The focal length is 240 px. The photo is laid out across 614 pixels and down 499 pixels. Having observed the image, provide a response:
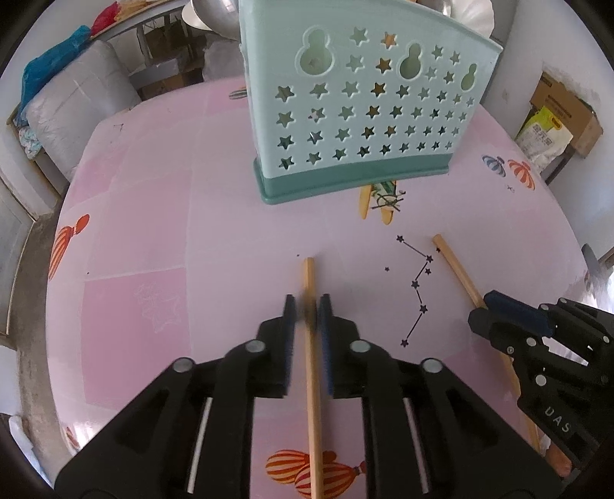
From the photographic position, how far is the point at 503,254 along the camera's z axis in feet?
0.513

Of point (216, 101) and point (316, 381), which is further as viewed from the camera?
point (216, 101)

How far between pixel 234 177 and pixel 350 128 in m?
0.100

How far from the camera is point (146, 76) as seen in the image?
0.719m

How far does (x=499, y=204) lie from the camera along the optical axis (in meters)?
0.188

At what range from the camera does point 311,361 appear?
11.3cm

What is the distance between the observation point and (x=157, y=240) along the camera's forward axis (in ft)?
0.482

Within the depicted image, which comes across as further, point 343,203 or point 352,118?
point 343,203

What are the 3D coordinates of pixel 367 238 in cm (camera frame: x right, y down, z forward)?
(4.0, -0.4, 15.7)

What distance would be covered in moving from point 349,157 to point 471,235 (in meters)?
0.121

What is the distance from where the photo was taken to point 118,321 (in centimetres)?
11.4

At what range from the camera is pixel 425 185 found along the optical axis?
189 mm

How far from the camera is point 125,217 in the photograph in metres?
0.156

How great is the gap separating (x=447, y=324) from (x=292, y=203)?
0.137 meters

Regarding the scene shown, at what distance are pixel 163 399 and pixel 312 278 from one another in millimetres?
103

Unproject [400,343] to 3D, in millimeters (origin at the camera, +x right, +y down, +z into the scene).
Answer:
(54, 58, 122)

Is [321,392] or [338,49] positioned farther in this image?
[321,392]
